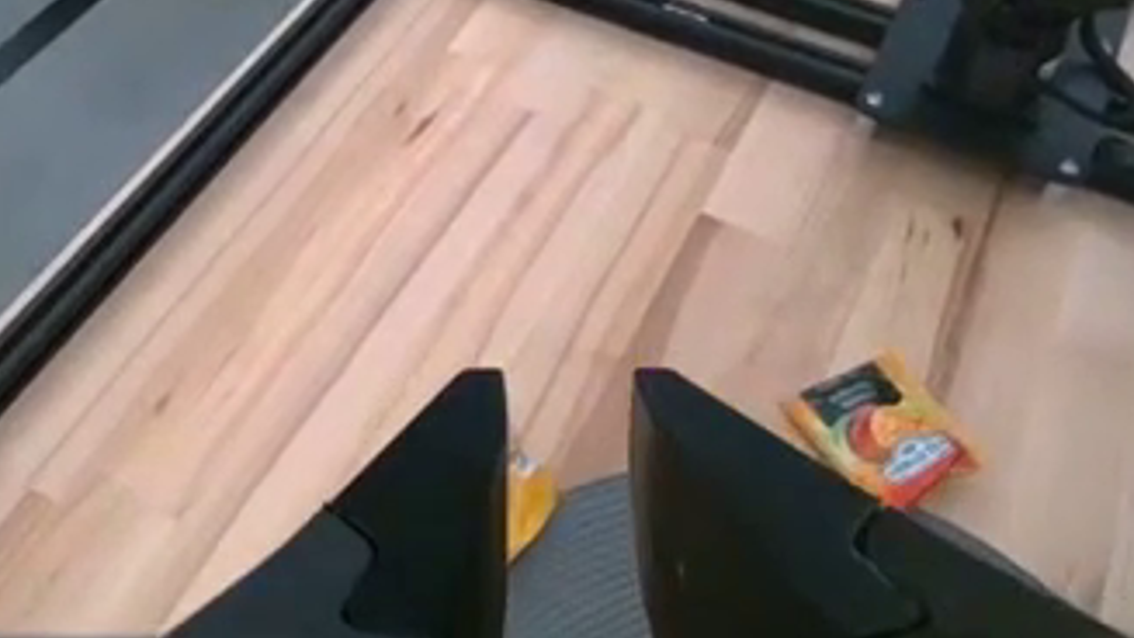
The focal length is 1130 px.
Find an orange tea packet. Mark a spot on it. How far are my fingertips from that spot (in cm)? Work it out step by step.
Where the fingertips would meet: at (574, 428), depth: about 11.0 cm
Orange tea packet: at (882, 431), depth: about 51.9 cm
Forward = object depth - fingertip depth = 51.9 - 11.0 = 40.9 cm
Right of the fingertips: about 18.1 cm
Down from the fingertips: about 7.3 cm
Straight-line distance = sqrt(forward^2 + right^2 + down^2) = sqrt(40.9^2 + 18.1^2 + 7.3^2) = 45.3 cm
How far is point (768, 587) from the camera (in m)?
0.068
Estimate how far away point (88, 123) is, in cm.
183.0
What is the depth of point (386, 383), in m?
0.548
